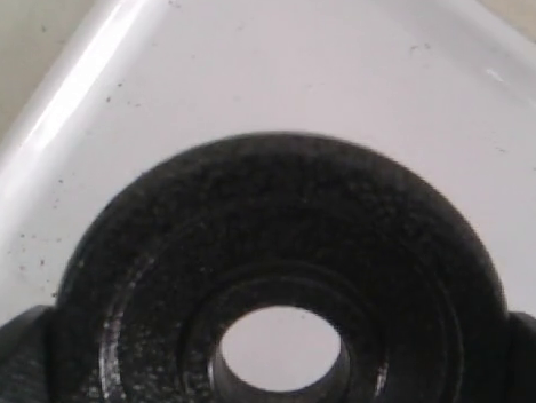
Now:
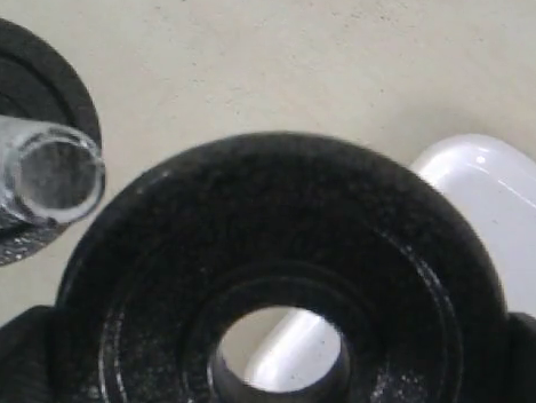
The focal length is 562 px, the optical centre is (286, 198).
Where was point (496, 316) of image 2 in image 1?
on the gripper
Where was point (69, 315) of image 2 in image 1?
on the gripper
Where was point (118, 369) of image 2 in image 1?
moved
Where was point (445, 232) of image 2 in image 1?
on the gripper
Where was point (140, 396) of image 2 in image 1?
moved
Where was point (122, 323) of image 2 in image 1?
moved
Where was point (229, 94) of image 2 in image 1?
out of view
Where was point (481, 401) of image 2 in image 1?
on the gripper
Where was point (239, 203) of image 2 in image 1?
moved
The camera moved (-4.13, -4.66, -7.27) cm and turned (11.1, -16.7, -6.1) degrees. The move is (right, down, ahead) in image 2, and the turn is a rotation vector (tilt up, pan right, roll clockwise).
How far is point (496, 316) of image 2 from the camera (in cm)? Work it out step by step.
Same point in image 1: it moves with the camera, so can't triangulate
Depth by eye: about 9.4 cm
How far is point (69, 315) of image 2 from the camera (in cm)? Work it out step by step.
Same point in image 1: it moves with the camera, so can't triangulate
Depth by eye: about 9.1 cm
